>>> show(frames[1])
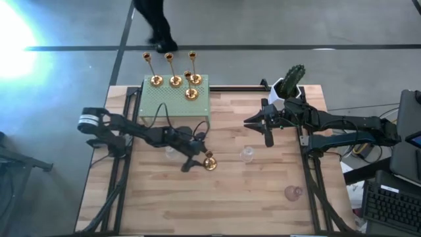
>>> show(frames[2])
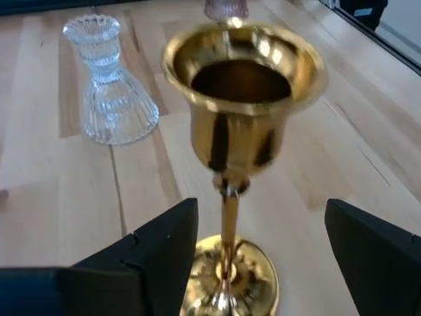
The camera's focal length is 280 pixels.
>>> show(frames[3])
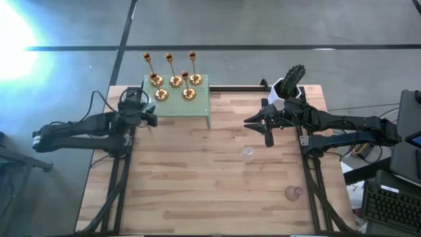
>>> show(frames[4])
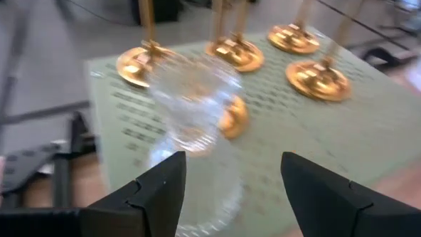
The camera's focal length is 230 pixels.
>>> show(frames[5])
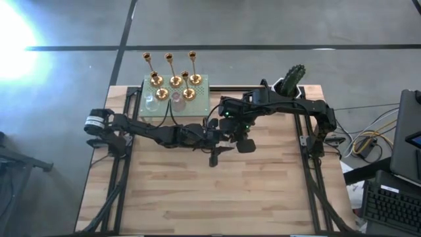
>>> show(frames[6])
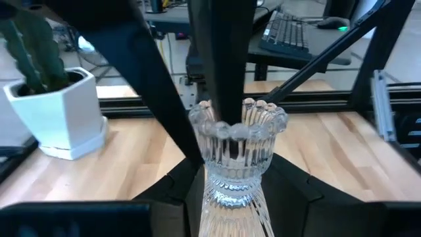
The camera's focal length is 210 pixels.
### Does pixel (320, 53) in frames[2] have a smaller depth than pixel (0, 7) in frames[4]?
Yes.

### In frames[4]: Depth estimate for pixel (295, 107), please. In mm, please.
Approx. 222 mm.

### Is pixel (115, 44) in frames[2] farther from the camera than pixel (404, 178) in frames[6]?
No.

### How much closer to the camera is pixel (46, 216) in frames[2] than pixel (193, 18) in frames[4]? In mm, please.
2328 mm.

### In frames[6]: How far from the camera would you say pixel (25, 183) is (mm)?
Approx. 371 mm.

